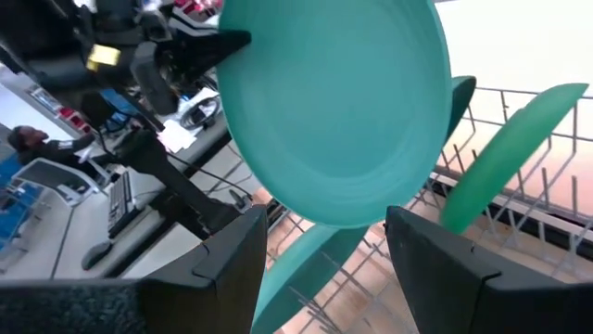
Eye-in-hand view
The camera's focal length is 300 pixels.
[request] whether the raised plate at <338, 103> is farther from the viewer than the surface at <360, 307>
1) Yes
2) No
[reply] 2
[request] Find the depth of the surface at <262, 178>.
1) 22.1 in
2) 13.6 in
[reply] 2
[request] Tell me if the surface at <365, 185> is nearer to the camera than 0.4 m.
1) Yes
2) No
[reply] 1
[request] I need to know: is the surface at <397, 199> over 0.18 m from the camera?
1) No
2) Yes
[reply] 2
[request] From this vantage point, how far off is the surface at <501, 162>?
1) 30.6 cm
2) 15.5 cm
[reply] 1
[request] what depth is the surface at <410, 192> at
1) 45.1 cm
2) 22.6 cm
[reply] 2
